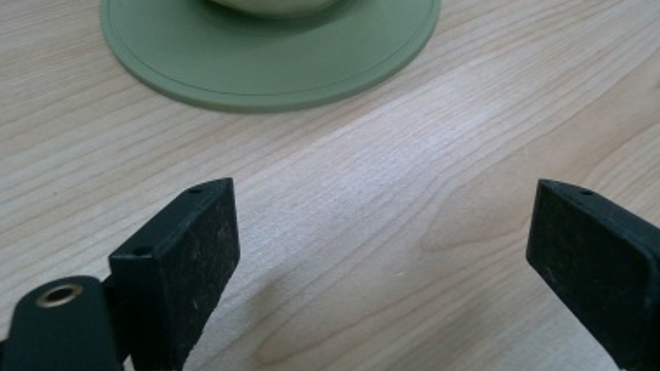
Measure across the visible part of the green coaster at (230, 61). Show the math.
Actual size ≈ 13.5 cm
Opposite edges: (107, 40), (425, 40)
Size in pixels = 425 - 107 = 318 px
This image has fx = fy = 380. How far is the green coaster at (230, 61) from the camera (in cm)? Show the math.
Depth = focal length · actual size / size in pixels = 380 · 13.5 / 318 = 16.1 cm
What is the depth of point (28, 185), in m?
0.13
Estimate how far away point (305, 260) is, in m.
0.12
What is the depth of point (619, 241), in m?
0.07
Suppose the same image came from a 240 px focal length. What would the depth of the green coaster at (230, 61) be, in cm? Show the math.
Depth = focal length · actual size / size in pixels = 240 · 13.5 / 318 = 10.2 cm
